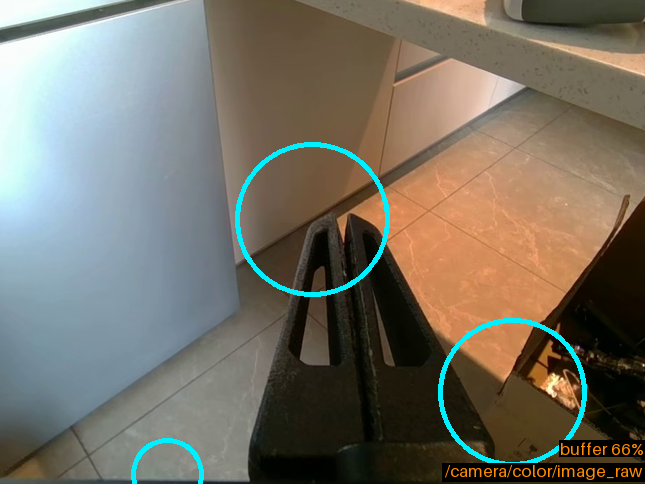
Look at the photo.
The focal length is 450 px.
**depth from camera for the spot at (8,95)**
55.3 cm

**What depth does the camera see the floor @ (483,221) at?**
157.1 cm

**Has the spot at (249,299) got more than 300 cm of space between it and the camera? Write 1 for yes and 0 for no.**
0

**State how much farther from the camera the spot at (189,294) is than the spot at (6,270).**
35.4 cm

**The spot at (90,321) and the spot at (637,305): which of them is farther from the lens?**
the spot at (637,305)

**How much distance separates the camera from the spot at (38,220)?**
66.9 cm

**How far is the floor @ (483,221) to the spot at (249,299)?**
85.0 cm

